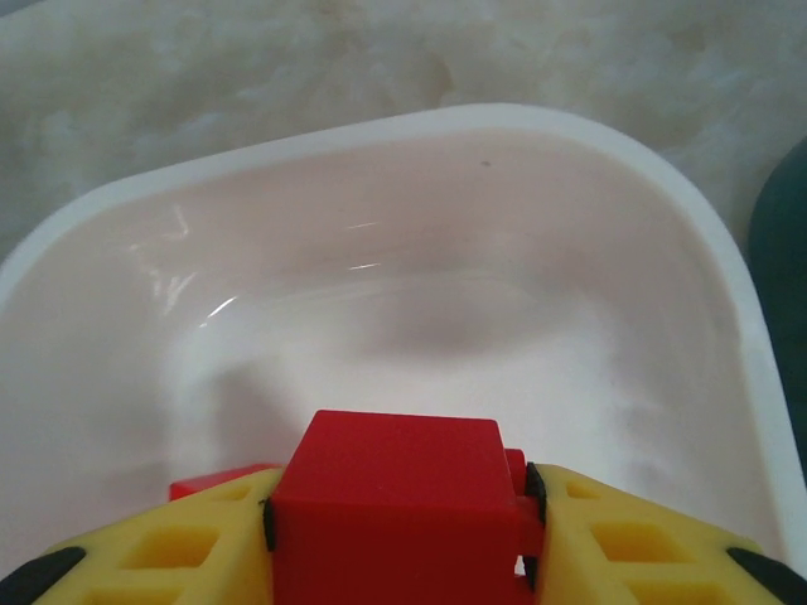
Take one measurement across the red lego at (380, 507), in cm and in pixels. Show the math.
True span ≈ 4.1 cm
Edge pixels: (271, 507), (536, 507)
Span in pixels = 536 − 271 = 265 px
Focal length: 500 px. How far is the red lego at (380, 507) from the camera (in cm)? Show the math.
Distance = focal length × true span ÷ span in pixels = 500 × 4.1 ÷ 265 = 7.7 cm
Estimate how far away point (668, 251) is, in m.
0.10
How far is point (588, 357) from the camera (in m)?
0.14
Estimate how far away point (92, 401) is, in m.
0.13
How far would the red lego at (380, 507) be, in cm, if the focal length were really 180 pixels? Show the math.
Distance = focal length × true span ÷ span in pixels = 180 × 4.1 ÷ 265 = 2.8 cm
